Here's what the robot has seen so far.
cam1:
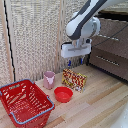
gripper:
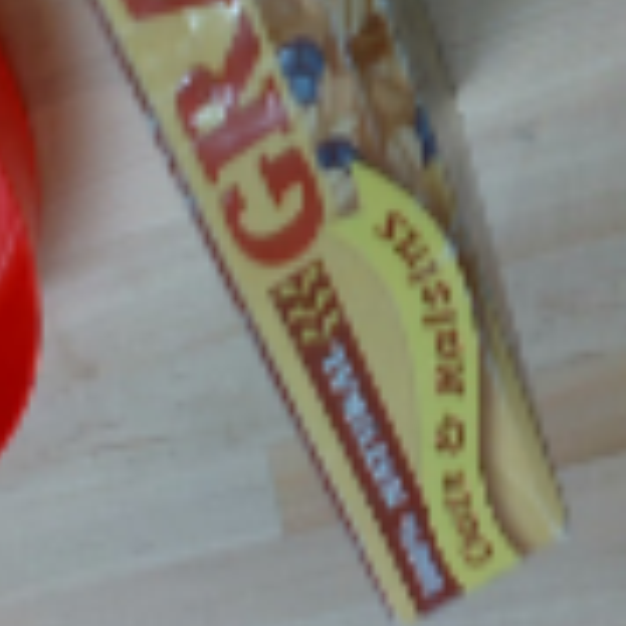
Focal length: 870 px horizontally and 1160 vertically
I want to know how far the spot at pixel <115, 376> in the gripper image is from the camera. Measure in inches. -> 11.8
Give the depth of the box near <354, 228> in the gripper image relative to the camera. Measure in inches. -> 5.1
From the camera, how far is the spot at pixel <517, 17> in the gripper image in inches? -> 9.9
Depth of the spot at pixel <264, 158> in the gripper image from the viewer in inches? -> 4.9
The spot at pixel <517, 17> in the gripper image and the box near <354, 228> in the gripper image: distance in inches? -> 5.6
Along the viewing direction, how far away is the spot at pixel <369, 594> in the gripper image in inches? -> 13.8
